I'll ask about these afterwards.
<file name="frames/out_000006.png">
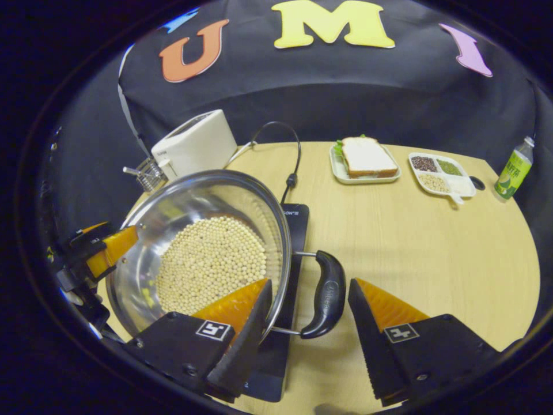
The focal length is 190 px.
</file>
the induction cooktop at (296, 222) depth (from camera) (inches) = 9.9
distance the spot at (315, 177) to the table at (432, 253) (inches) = 11.3
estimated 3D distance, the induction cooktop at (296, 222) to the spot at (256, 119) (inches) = 19.6
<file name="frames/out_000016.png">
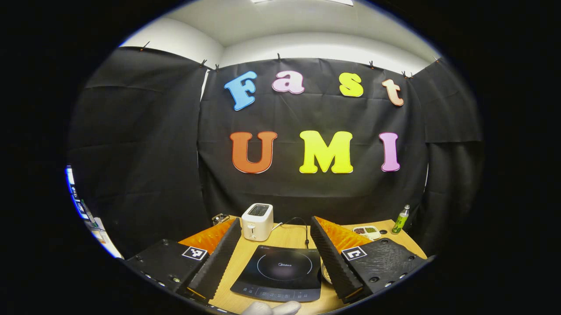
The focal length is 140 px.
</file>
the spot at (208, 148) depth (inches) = 34.7
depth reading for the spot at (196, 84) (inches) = 30.9
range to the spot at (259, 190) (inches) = 33.2
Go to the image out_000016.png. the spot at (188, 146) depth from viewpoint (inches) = 30.7
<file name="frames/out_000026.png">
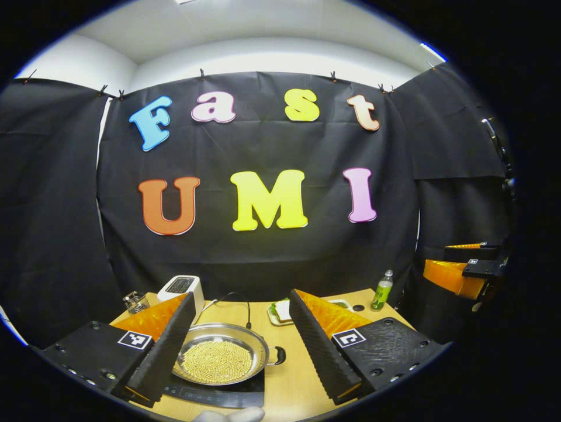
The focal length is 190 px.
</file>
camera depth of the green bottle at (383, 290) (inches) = 21.6
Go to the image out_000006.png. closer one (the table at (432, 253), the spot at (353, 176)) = table at (432, 253)
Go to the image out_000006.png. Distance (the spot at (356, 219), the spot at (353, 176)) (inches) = 4.1
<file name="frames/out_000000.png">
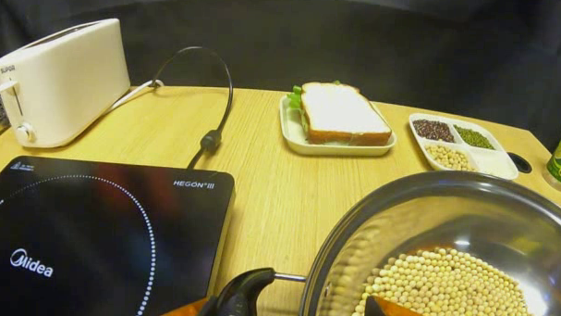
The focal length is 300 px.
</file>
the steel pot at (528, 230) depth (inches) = 6.9
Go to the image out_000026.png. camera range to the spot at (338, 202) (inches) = 33.0
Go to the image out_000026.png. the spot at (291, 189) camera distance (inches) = 32.2
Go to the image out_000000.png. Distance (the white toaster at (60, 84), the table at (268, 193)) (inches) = 12.2
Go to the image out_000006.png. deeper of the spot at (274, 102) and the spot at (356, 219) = spot at (274, 102)
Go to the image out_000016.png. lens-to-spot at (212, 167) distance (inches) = 34.4
